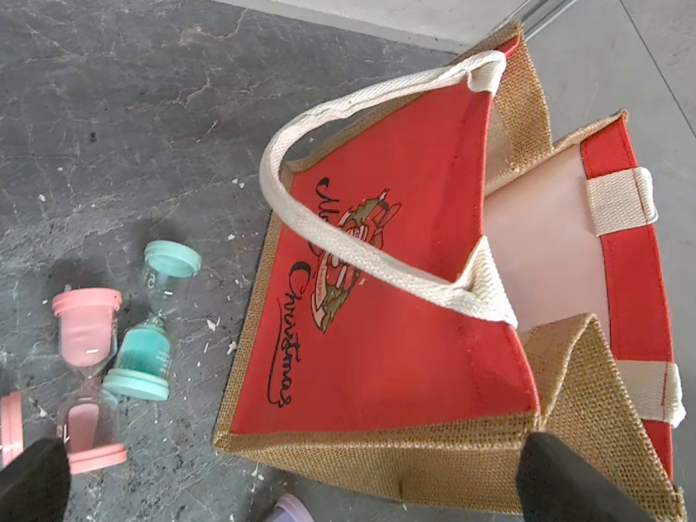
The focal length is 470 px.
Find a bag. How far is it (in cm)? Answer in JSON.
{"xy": [389, 392], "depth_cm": 23.8}
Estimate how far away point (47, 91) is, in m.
0.392
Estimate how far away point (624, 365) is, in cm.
26.5
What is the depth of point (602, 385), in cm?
22.9
